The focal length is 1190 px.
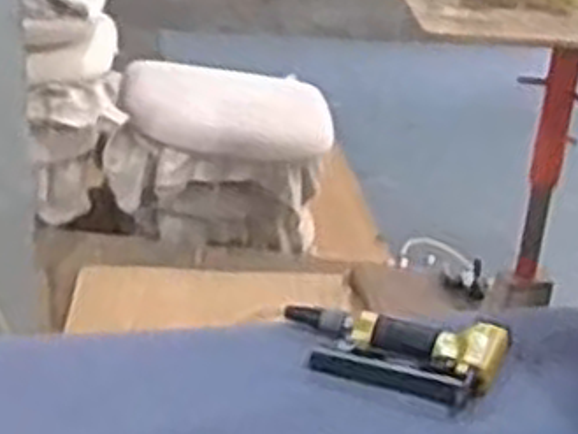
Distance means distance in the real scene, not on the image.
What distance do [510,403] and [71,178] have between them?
1518mm

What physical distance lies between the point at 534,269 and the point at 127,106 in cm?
101.2

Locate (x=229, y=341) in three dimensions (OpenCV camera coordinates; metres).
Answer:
(-0.064, 0.138, 1.343)

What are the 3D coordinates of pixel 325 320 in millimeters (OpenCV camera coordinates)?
(43, 118, 1368)

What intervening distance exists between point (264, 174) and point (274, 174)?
0.02m

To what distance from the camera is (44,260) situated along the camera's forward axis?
2526mm

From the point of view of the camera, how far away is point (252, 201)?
8.696 ft

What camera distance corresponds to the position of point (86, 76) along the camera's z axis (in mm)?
2560

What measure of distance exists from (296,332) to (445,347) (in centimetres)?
17.0

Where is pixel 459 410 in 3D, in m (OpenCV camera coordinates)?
(0.179, 0.204, 1.246)

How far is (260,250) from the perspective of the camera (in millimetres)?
2688

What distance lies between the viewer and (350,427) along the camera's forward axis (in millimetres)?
1238

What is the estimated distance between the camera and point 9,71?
173.1 centimetres

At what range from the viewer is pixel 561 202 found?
2042mm

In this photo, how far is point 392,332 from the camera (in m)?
1.34

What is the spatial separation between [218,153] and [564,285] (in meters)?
0.86

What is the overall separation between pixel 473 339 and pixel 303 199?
137.9 cm

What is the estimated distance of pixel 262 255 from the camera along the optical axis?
2.69 m
